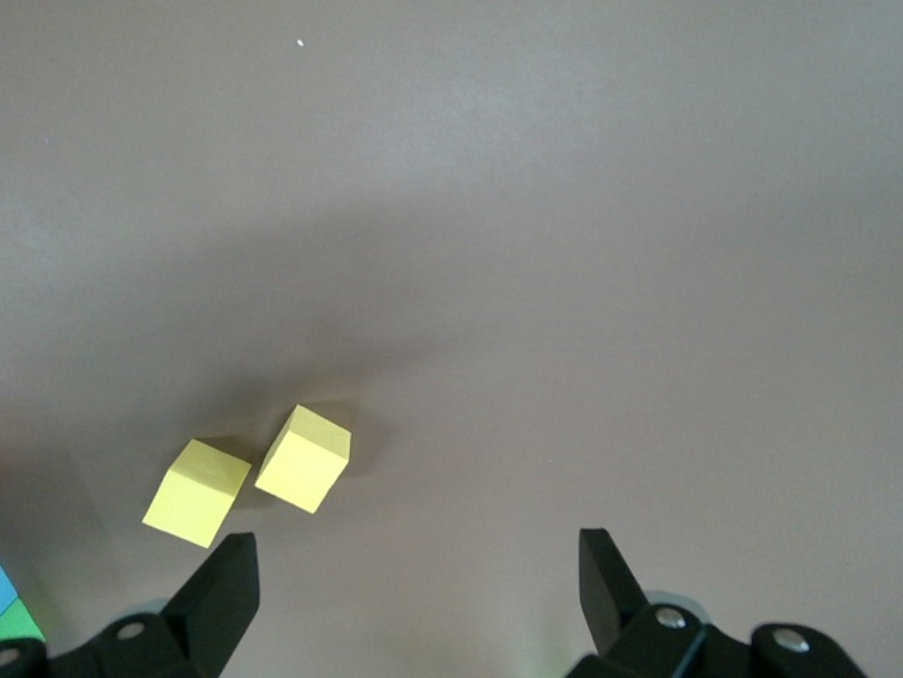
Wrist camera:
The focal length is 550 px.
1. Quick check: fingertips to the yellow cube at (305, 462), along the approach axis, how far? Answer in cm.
31.2
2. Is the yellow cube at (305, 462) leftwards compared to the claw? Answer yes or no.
Yes.
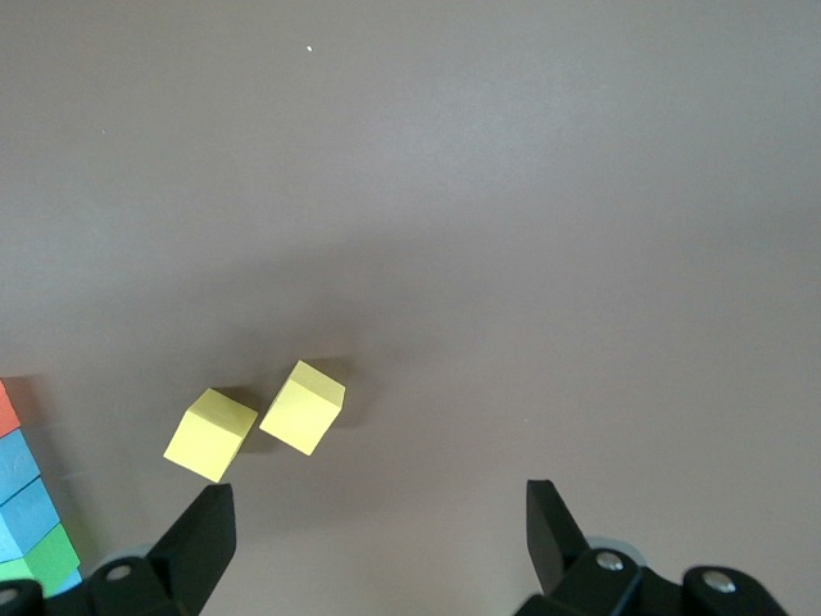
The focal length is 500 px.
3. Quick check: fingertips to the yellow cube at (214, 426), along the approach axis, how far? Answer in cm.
32.9
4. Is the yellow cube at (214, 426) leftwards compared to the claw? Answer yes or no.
Yes.
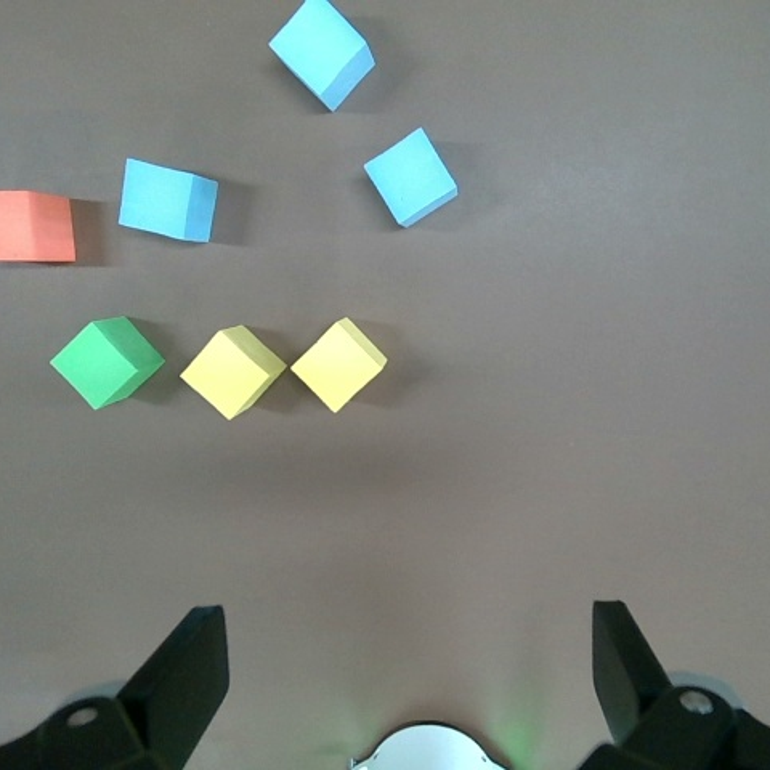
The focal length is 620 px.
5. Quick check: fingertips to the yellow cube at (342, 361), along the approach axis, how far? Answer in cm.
41.9
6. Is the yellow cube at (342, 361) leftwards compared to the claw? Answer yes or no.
Yes.
